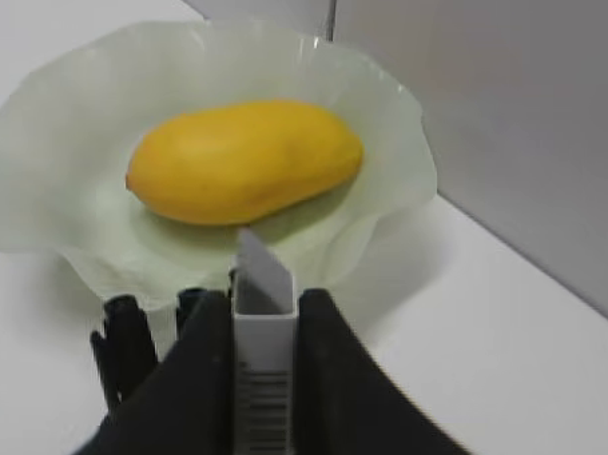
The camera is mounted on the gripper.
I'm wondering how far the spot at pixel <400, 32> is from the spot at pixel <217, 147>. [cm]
11.8
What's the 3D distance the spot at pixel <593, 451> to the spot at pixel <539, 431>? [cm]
2.0
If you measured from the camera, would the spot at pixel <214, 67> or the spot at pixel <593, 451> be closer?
spot at pixel <593, 451>
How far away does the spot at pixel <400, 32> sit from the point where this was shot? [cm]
34.6
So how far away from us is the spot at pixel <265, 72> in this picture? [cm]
39.8
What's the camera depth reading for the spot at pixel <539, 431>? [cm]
26.1
